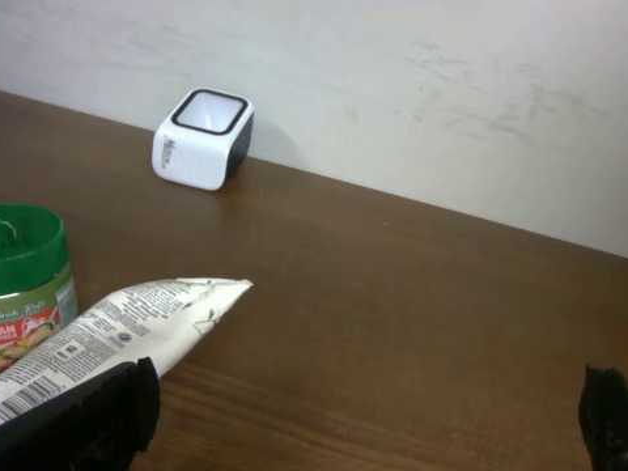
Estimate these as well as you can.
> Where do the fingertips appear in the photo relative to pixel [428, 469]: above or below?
The fingertips appear above pixel [428, 469] in the photo.
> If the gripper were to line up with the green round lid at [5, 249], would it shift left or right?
Pretty sure it's left.
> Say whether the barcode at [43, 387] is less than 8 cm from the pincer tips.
No
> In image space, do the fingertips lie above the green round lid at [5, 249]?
No.
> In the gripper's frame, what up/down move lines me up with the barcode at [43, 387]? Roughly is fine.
The TCP, moving up or down in the gripper frame to center on the barcode at [43, 387], needs to go 8 cm down.
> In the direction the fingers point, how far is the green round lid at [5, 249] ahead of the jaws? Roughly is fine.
13 cm in the pointing direction.
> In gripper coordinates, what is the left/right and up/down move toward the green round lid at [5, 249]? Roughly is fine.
Move the gripper 20 cm left and 3 cm down.
